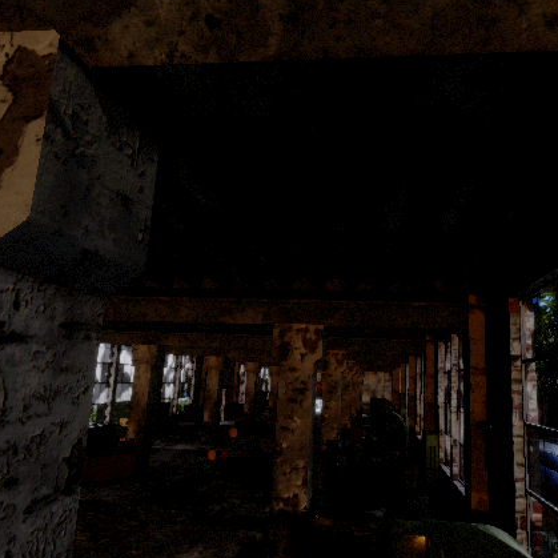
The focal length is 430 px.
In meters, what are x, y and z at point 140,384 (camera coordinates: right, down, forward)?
(-4.22, 3.38, 13.83)

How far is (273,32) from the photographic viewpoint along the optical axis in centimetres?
129

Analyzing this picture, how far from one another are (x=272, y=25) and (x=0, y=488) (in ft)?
4.90

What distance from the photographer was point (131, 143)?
5.29ft

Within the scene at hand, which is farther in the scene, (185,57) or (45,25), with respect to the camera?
(45,25)

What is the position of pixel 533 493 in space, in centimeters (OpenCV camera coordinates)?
(293, 247, 439)

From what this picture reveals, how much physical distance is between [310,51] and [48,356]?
121 cm

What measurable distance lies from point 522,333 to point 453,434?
4678mm

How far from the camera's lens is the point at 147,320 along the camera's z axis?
25.7 ft

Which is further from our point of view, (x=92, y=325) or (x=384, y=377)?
(x=384, y=377)

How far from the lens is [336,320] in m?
7.03

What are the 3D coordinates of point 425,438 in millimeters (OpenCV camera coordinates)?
(3984, 4343, 10784)

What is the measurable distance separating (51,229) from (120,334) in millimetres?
14024

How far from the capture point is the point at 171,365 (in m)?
43.9

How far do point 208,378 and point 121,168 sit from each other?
18.9 m

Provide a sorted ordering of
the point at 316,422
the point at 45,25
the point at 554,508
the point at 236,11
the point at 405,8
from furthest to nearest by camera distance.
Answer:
1. the point at 316,422
2. the point at 554,508
3. the point at 45,25
4. the point at 236,11
5. the point at 405,8

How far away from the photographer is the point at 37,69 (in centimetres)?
128

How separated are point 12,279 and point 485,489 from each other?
6695mm

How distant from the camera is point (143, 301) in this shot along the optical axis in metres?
7.77

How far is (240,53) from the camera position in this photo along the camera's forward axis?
1.32 meters

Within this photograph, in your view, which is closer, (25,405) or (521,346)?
(25,405)

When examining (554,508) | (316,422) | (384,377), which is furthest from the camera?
(384,377)

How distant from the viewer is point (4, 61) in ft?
4.29
